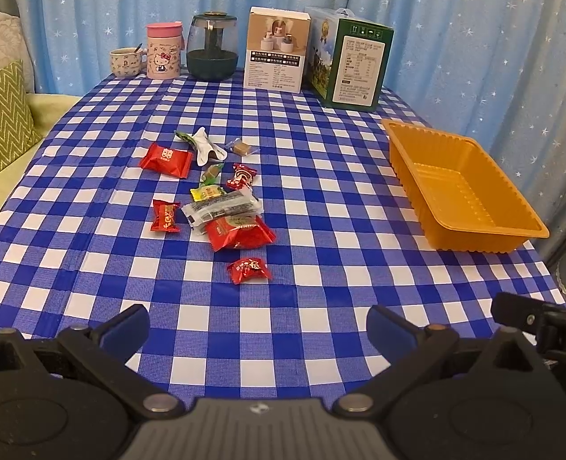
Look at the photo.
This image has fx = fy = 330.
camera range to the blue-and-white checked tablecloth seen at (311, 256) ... 0.364 m
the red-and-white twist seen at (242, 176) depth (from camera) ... 0.426 m
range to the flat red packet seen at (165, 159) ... 0.421 m
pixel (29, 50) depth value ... 0.932 m
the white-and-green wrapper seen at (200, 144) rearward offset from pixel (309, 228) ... 0.065 m
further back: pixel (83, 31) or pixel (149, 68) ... pixel (83, 31)
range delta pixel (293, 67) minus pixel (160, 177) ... 0.261 m
